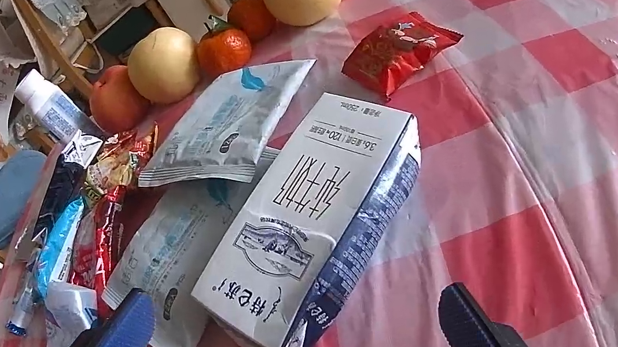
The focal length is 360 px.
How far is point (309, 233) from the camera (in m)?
0.15
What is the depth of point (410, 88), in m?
0.22
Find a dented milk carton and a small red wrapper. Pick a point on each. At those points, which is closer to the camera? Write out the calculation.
Dented milk carton: pixel (301, 218), depth ≈ 15.7 cm
Small red wrapper: pixel (399, 50), depth ≈ 21.3 cm
Compare the depths: 15.7 < 21.3
Answer: dented milk carton
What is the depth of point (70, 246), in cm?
25.5
